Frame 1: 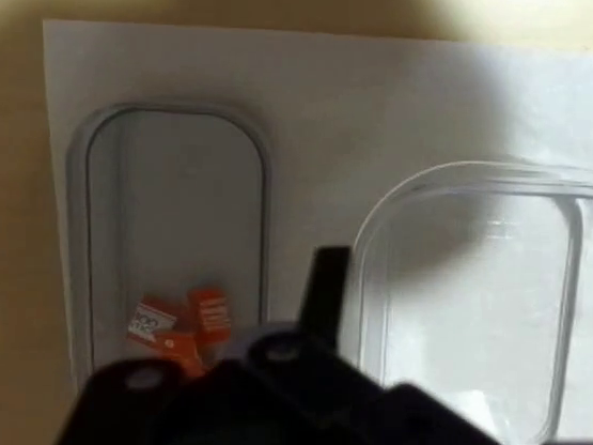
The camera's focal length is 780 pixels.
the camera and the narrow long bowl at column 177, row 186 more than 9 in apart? yes
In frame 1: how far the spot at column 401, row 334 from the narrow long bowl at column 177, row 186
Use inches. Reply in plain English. That's roughly 5.2 in.
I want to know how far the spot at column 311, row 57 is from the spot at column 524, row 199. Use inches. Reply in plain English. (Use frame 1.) Roughly 4.8 in.
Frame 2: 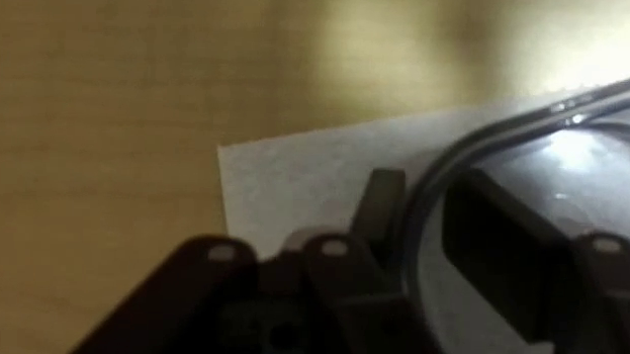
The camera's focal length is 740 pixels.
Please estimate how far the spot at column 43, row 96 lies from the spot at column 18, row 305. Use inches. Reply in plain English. 2.2 in
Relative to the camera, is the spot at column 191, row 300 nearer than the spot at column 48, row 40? yes
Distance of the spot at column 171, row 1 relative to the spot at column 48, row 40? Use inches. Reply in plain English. Around 1.4 in, point to point.
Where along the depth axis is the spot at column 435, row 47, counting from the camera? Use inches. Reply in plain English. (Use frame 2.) 7.2 in from the camera.
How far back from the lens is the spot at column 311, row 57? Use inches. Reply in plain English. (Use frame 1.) I'd estimate 14.3 in.
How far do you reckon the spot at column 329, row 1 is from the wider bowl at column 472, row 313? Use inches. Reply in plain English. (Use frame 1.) Straight line: 6.6 in.
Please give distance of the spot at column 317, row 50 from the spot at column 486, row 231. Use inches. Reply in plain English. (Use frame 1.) They're about 4.7 in apart.
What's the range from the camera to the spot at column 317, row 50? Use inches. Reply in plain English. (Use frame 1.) Somewhere near 14.2 in.
